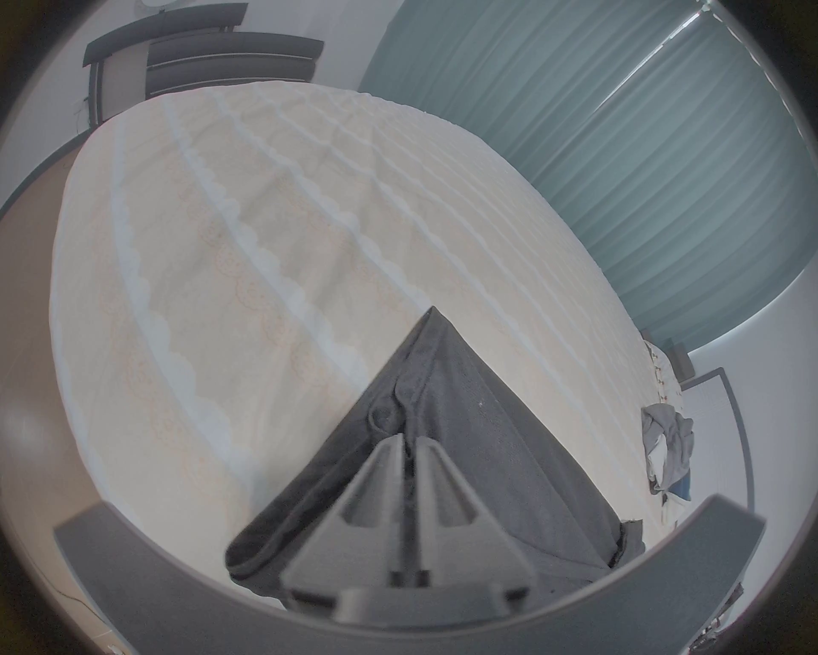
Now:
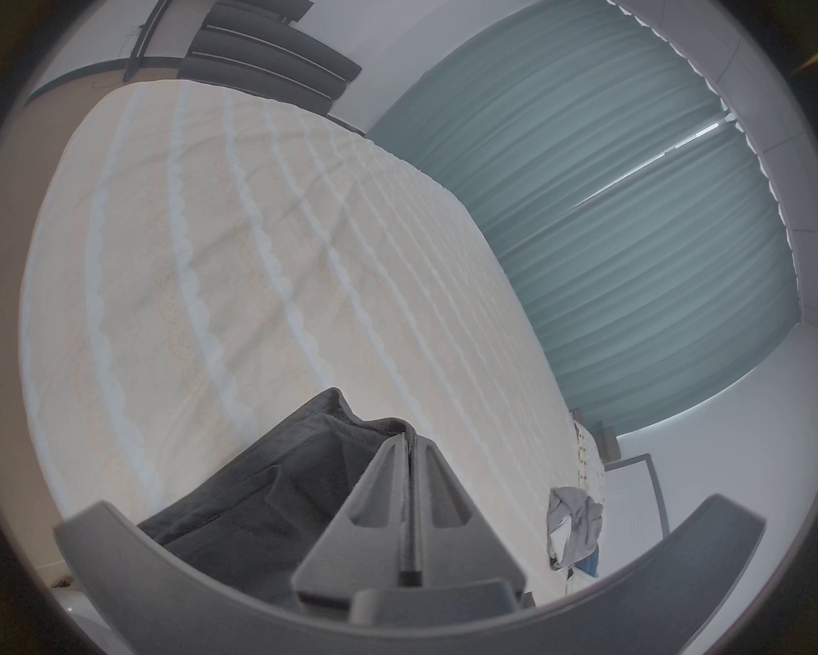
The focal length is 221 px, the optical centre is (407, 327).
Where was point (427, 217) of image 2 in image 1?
[452, 149]
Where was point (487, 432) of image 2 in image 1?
[580, 348]
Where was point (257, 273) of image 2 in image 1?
[316, 212]
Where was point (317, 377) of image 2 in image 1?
[414, 303]
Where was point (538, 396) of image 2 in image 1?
[610, 314]
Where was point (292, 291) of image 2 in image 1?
[359, 223]
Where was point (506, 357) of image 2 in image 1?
[573, 275]
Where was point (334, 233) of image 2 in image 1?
[376, 170]
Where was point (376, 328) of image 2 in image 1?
[452, 250]
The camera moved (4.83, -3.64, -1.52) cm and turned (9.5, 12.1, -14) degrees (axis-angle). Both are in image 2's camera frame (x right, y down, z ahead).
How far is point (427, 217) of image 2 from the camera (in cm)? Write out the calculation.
Same point in image 1: (452, 149)
Lens distortion: too large to triangulate
Estimated depth ≈ 56.2 cm
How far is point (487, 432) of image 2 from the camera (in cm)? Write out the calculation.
Same point in image 1: (580, 348)
Lens distortion: too large to triangulate
Estimated depth ≈ 33.9 cm
